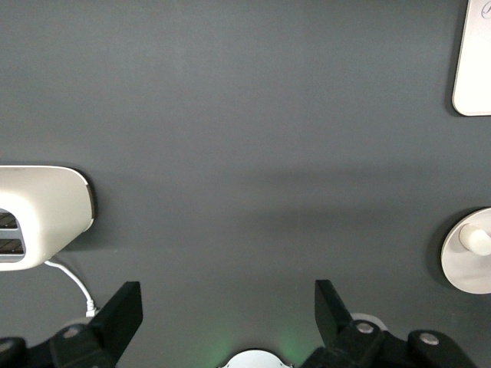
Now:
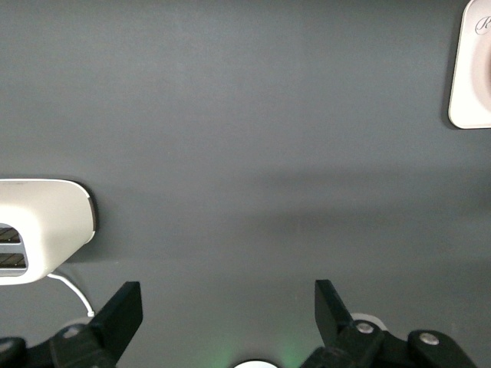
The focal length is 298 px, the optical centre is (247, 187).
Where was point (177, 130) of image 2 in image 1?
[176, 116]
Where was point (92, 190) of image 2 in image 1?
[90, 177]
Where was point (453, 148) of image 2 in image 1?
[456, 136]
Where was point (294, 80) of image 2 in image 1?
[295, 66]
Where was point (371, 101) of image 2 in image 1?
[374, 87]
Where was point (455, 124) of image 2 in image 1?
[459, 111]
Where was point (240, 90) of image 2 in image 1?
[240, 75]
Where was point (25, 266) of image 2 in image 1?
[23, 252]
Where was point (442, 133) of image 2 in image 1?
[445, 121]
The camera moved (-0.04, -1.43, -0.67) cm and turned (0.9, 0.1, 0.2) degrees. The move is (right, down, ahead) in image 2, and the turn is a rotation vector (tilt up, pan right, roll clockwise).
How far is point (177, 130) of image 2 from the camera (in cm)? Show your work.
In image 1: (176, 116)
Lens distortion: small
Corrected for the turn = (176, 116) rotated by (-0.9, -0.1, -0.2) degrees = (175, 121)
Shift in y = 121 - 130 = -9 px, too small to triangulate
Depth: about 54.5 cm
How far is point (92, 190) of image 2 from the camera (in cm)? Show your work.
In image 1: (90, 177)
Lens distortion: small
Corrected for the turn = (90, 177) rotated by (-0.9, -0.1, -0.2) degrees = (89, 182)
Shift in y = 182 - 190 = -8 px, too small to triangulate
Depth: about 57.6 cm
